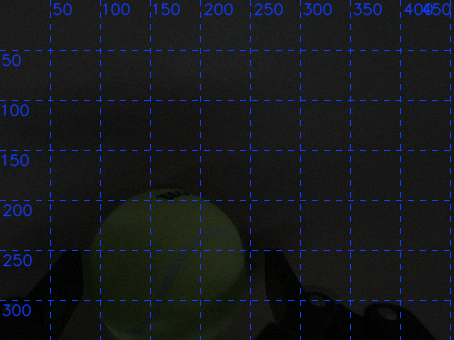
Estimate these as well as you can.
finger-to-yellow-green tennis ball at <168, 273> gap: 5 centimetres
